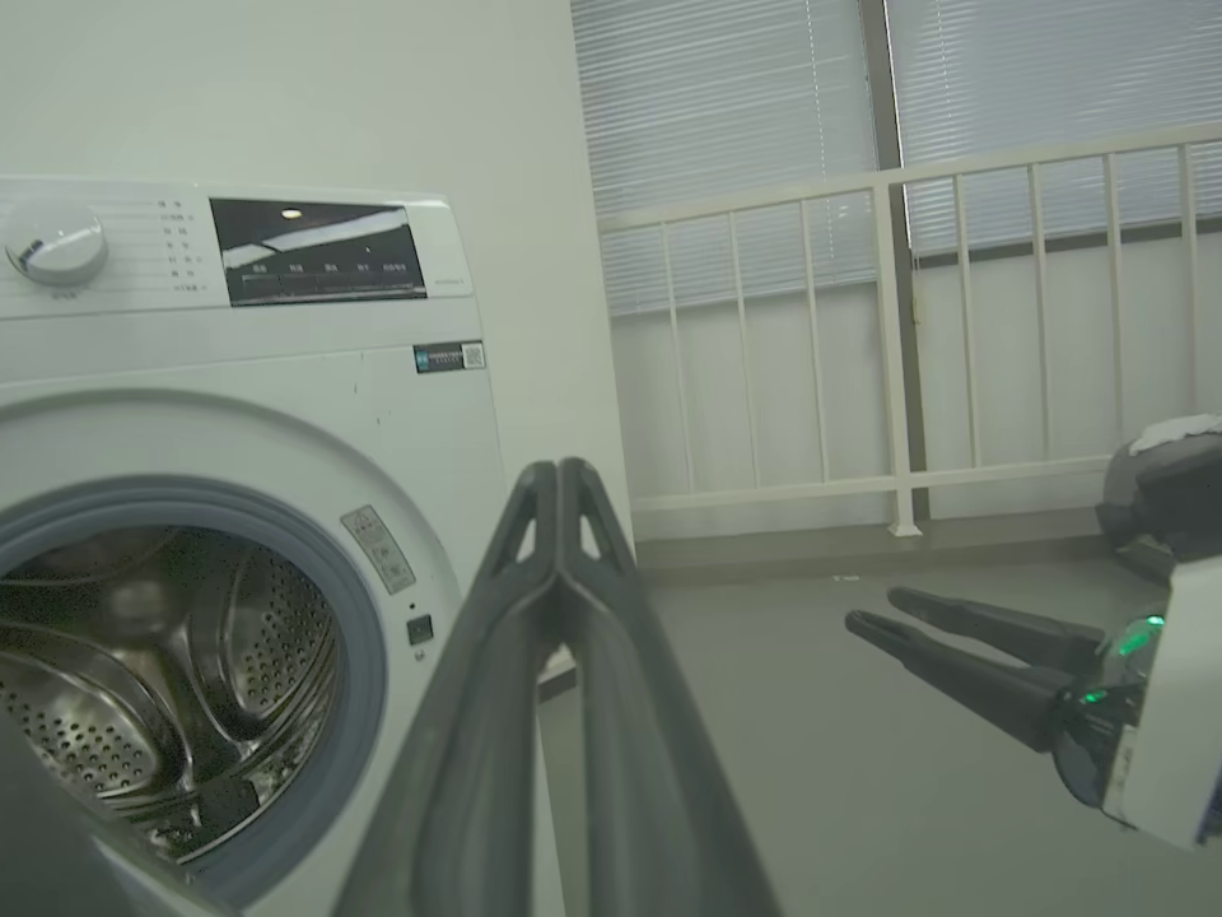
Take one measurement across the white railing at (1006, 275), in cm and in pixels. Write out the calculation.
True span ~ 91.9 cm
Edge pixels: (990, 153), (1035, 477)
Apparent span = sqrt((1035 - 990)**2 + (477 - 153)**2) = 327 px
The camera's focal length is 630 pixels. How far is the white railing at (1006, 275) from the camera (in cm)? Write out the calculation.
Distance = focal length * true span / apparent span = 630 * 91.9 / 327 = 177.1 cm
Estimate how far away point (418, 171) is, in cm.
111.0
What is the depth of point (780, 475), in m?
2.04
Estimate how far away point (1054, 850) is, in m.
0.78
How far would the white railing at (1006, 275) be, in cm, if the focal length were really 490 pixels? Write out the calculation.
Distance = focal length * true span / apparent span = 490 * 91.9 / 327 = 137.7 cm
